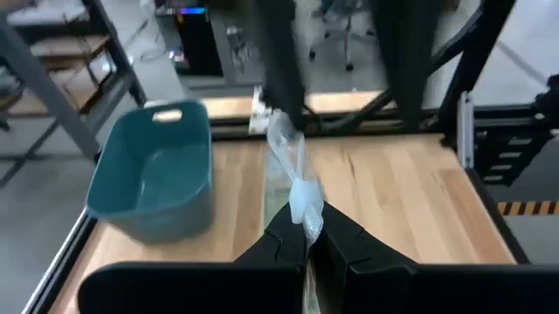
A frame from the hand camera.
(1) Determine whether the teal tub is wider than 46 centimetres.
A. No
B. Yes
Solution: A
